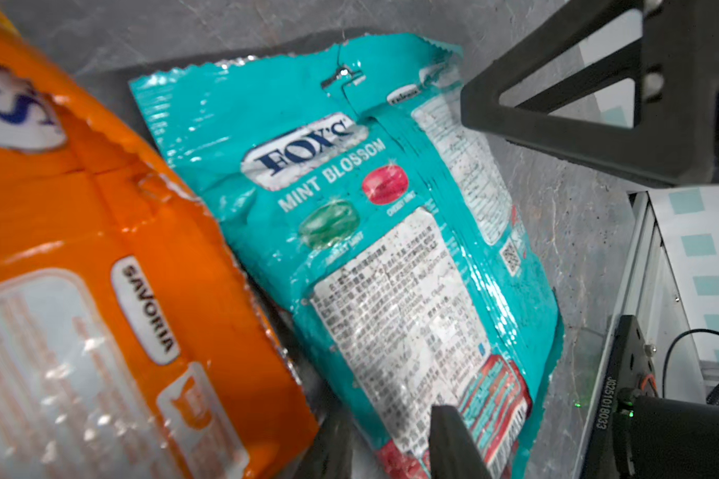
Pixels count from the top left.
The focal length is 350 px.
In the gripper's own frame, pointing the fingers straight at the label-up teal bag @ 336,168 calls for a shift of 1.5 cm left and 5.6 cm up.
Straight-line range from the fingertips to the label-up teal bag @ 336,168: 7.2 cm.
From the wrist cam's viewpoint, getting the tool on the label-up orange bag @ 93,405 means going up.
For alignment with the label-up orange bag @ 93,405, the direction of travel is left.
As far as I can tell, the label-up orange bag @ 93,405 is 6.2 cm from the camera.
